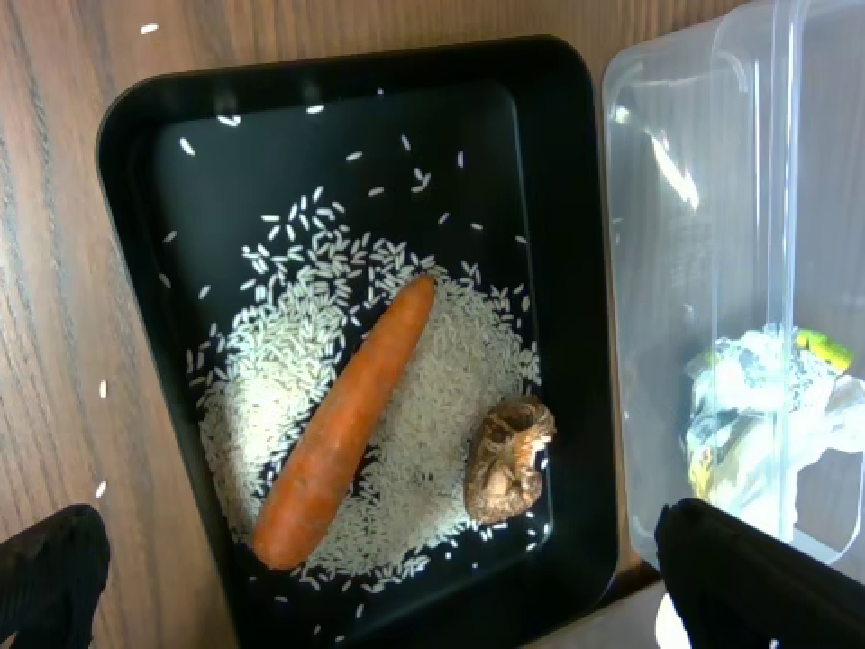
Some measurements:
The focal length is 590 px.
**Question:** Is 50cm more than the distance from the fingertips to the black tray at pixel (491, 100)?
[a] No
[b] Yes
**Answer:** [b]

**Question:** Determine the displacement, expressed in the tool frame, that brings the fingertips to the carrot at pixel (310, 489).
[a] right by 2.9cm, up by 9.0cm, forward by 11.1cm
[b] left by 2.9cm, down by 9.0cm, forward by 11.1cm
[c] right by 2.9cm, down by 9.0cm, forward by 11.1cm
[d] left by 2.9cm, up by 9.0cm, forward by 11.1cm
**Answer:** [b]

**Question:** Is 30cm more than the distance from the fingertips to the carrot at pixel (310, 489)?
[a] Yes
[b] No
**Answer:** [a]

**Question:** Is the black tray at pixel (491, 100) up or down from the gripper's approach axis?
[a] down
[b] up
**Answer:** [b]

